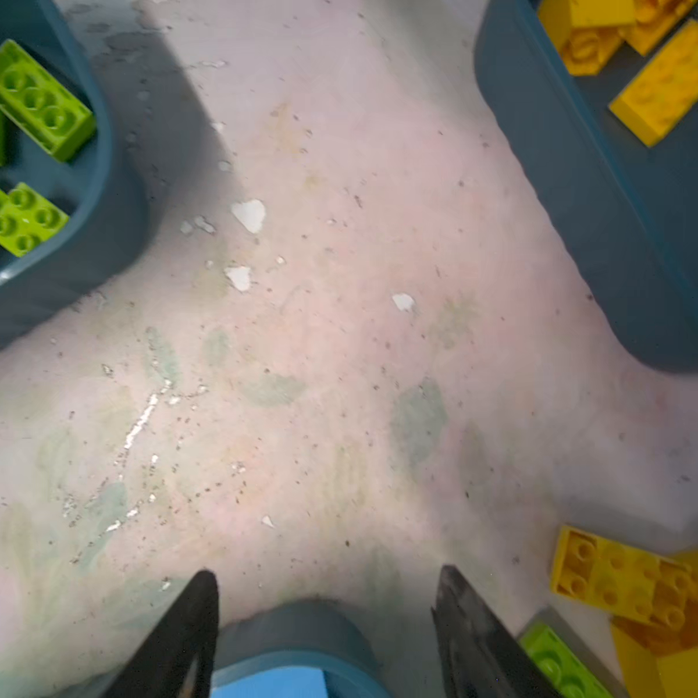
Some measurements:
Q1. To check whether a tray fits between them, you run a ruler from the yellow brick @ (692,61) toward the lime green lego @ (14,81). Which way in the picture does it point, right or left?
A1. Left.

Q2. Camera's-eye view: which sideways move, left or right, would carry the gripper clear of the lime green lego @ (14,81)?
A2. Right.

